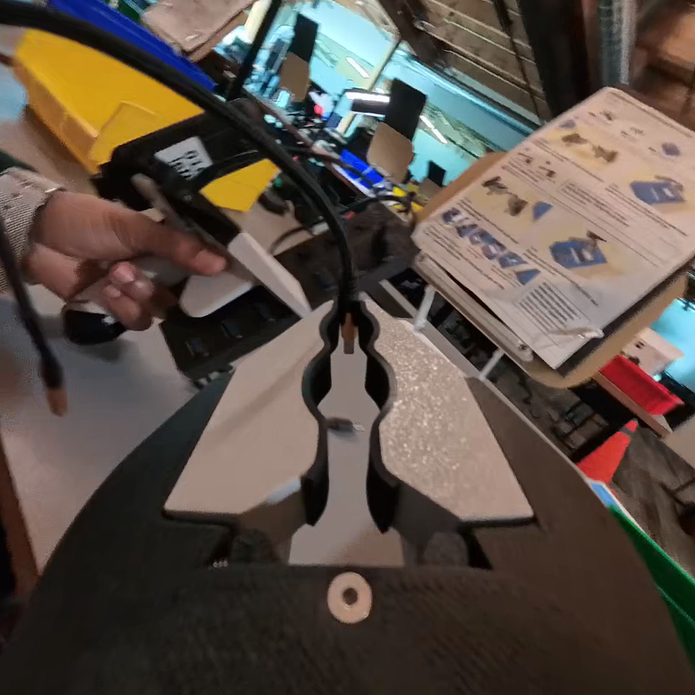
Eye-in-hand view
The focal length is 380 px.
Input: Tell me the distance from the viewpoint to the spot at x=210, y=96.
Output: 9.0 centimetres
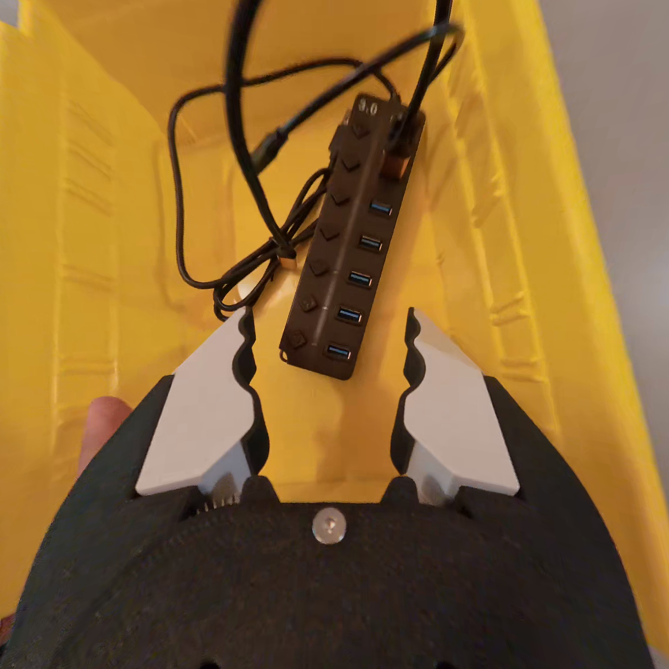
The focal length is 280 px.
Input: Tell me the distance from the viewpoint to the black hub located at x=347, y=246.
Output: 16.1 centimetres
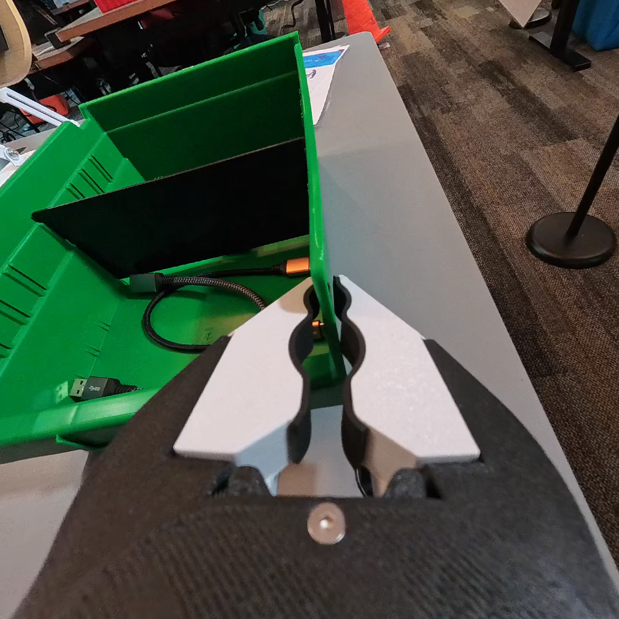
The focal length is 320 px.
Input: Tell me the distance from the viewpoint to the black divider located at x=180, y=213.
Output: 23.4 centimetres
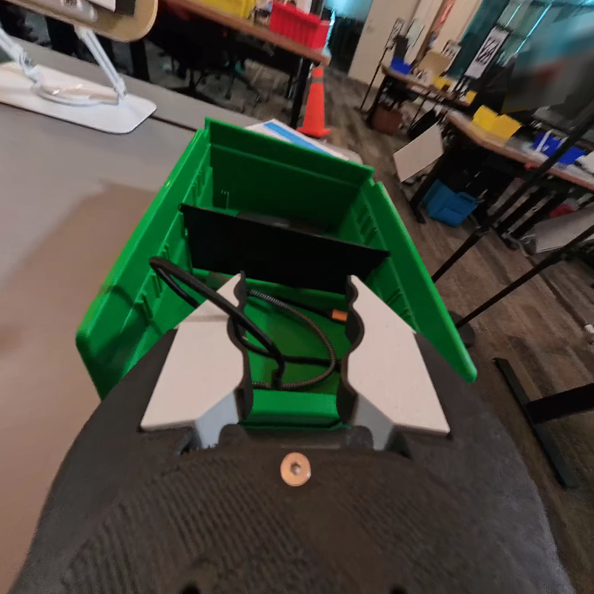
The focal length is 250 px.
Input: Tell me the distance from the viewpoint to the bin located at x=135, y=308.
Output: 14.6 centimetres
